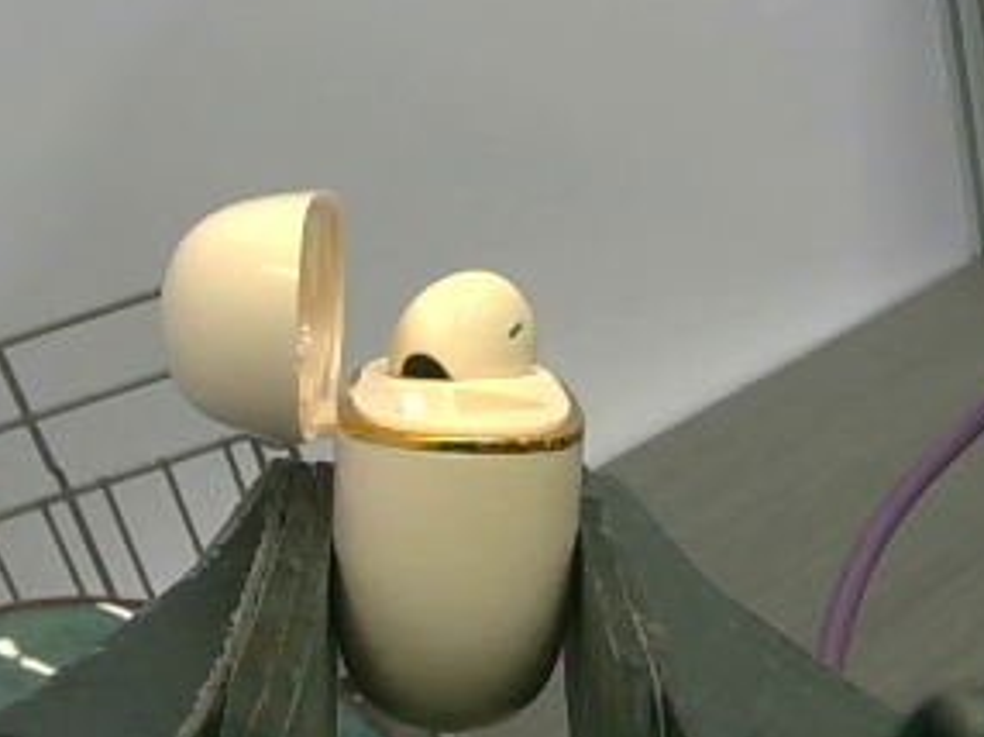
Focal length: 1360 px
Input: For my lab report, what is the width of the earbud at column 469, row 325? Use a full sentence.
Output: In reality, the earbud at column 469, row 325 is 0.5 inches wide.
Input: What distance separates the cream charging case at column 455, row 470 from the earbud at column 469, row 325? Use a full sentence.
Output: The estimated distance from the earbud at column 469, row 325 to the cream charging case at column 455, row 470 is 0.6 inches.
